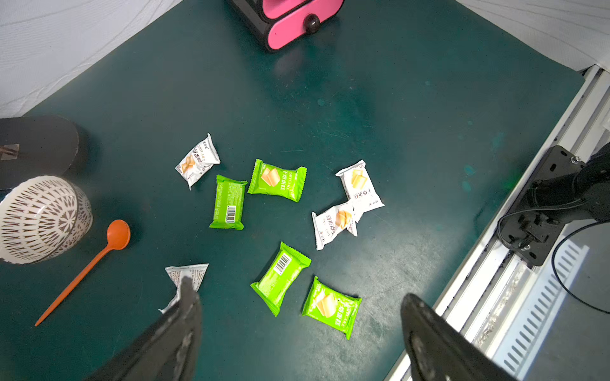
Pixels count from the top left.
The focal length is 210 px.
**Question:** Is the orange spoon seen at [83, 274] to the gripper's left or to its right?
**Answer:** Left

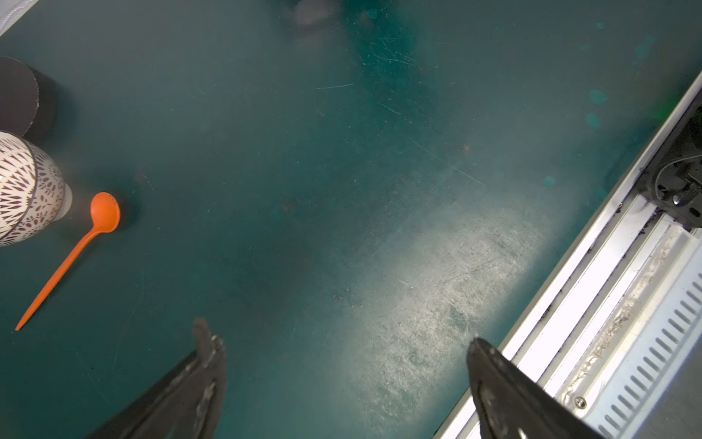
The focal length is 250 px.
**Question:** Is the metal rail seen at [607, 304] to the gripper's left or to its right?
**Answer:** Right

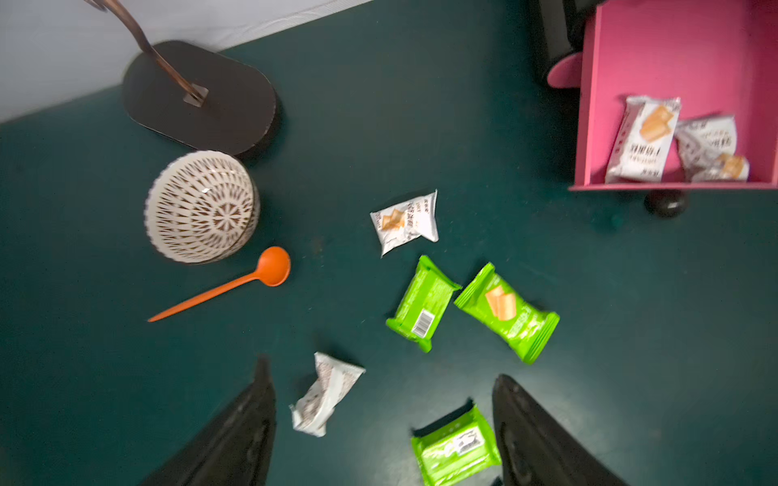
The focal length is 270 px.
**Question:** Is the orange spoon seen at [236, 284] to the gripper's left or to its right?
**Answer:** Left

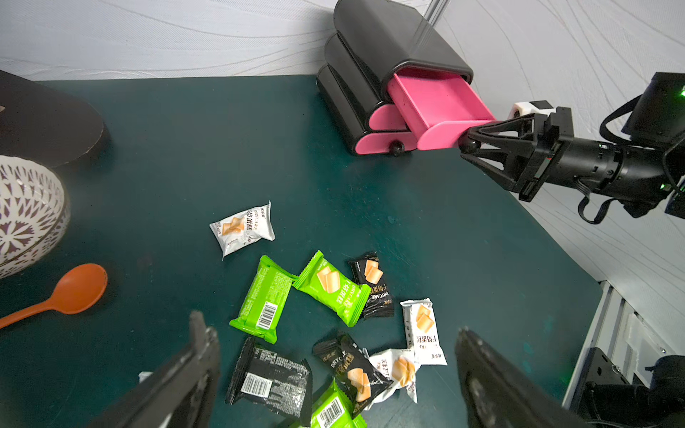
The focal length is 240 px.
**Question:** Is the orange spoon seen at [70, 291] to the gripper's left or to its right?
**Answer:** Left

